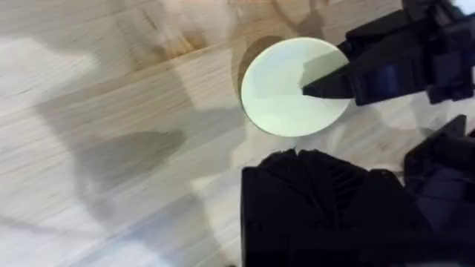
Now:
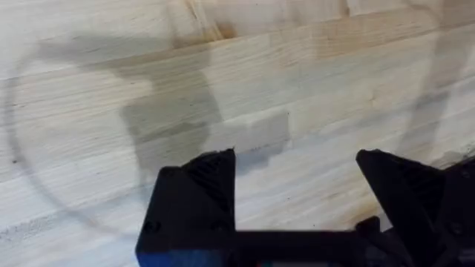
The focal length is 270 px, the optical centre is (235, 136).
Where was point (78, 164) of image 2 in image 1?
[35, 229]
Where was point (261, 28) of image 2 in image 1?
[236, 31]
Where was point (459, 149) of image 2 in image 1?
[430, 124]
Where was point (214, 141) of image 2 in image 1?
[200, 167]
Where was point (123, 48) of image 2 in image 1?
[68, 81]
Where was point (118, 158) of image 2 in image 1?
[86, 211]
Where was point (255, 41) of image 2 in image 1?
[231, 48]
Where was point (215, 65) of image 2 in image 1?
[187, 83]
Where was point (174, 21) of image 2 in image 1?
[130, 36]
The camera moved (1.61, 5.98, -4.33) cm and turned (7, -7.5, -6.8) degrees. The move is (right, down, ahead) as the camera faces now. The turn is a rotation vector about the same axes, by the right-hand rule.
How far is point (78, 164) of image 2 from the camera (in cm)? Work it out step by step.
Same point in image 1: (35, 229)
Lens distortion: small
Corrected for the turn = (35, 229) rotated by (-7, 7.5, 6.8) degrees = (67, 236)
Disparity in y = 236 - 164 = 72 px
Pixels from centre = 236 - 136 = 100 px
Depth = (focal length * move down - pixels from centre * move ahead) / disparity = (270 * 5.98 - 100 * (-4.33)) / 72 = (1614.6 - (-433)) / 72 = 2047.6 / 72 = 28.4 cm
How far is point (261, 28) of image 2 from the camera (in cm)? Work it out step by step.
Same point in image 1: (236, 31)
Lens distortion: small
Corrected for the turn = (236, 31) rotated by (-7, 7.5, 6.8) degrees = (281, 69)
Disparity in y = 69 - 28 = 41 px
Pixels from centre = 69 - 136 = -67 px
Depth = (focal length * move down - pixels from centre * move ahead) / disparity = (270 * 5.98 - (-67) * (-4.33)) / 41 = (1614.6 - 290.11) / 41 = 1324.49 / 41 = 32.3 cm
